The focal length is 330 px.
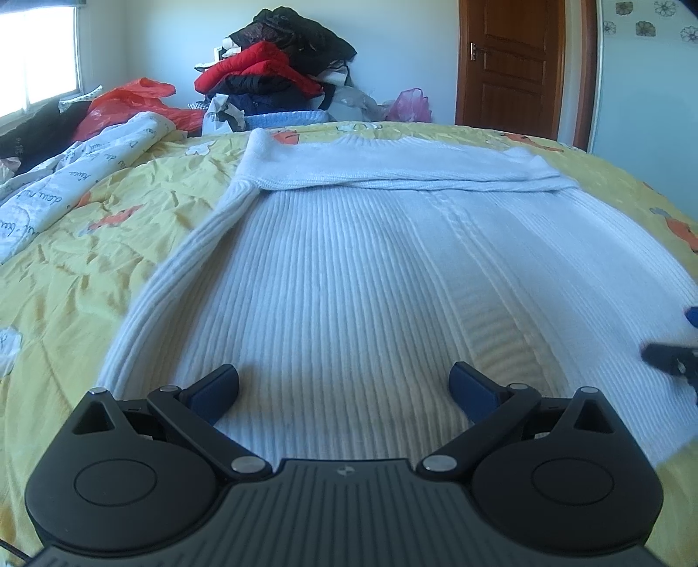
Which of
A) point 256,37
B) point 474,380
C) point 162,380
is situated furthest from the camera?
point 256,37

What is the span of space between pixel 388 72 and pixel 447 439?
2.423 meters

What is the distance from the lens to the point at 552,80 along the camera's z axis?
1.730m

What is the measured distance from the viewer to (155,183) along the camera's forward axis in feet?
1.330

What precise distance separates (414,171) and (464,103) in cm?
219.5

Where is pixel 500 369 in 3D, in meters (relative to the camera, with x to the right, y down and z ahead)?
(0.075, 0.037, 0.140)

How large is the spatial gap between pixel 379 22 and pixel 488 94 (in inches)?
37.03

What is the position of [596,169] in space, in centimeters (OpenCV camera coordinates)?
(51.4, -24.7, 48.4)

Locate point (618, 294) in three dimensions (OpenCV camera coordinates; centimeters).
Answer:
(20.8, 0.3, 18.3)

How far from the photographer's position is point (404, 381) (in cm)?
14.0

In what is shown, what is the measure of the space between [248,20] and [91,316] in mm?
2513

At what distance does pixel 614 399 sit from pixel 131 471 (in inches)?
7.56

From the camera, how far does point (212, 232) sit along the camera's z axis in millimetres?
214

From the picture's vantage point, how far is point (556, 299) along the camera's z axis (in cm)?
17.9

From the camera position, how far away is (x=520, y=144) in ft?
1.960

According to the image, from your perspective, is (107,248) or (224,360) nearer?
(224,360)

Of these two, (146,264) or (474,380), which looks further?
(146,264)

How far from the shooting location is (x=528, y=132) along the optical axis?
2.030m

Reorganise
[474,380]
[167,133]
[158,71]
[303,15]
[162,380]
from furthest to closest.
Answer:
[158,71], [303,15], [167,133], [162,380], [474,380]

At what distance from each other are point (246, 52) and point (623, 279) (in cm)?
181.5

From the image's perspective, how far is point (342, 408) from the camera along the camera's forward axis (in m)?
0.130

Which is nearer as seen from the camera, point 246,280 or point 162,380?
point 162,380

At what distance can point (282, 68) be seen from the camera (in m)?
1.402
